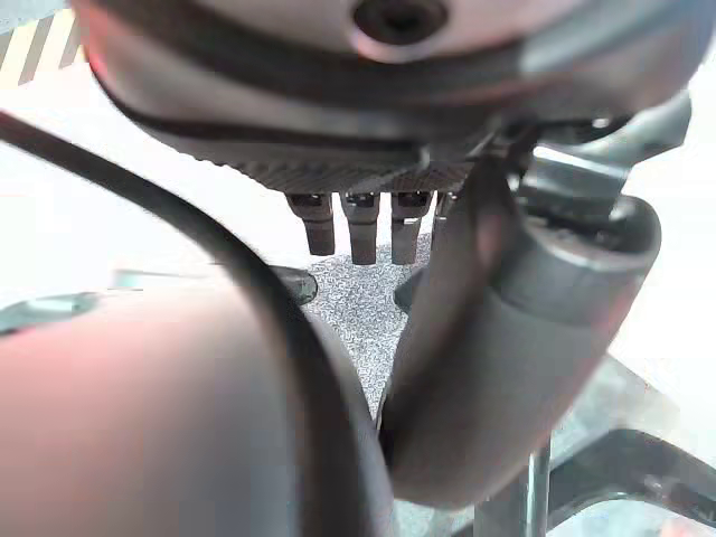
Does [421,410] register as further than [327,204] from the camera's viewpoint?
No

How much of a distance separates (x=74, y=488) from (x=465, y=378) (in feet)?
0.266

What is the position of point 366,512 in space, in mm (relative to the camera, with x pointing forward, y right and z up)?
(77, -2, -52)

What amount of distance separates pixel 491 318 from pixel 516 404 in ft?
0.090

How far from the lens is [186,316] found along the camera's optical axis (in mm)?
95

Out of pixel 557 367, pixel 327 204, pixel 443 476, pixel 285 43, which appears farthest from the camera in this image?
pixel 327 204

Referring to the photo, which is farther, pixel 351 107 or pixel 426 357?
pixel 426 357

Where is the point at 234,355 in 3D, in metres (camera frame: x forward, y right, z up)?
(0.088, -0.037, -0.018)

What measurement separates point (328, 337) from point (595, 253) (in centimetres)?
7.2

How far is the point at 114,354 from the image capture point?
87 mm

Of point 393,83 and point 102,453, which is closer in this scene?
point 393,83

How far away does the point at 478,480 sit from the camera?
96mm

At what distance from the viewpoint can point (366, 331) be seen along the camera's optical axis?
0.594 meters

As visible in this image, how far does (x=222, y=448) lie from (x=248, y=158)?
67mm

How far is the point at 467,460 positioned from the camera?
3.64 inches

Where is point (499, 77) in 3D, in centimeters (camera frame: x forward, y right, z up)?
(4.6, 1.7, 2.8)

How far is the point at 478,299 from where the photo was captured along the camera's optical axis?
0.207 feet

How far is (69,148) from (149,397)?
106 millimetres

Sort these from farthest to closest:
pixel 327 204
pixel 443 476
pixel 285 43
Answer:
pixel 327 204 > pixel 443 476 > pixel 285 43

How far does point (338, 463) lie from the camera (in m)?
0.078

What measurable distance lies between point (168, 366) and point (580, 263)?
0.315 feet

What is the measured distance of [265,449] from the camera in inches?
3.04

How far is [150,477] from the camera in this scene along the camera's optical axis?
7.1cm
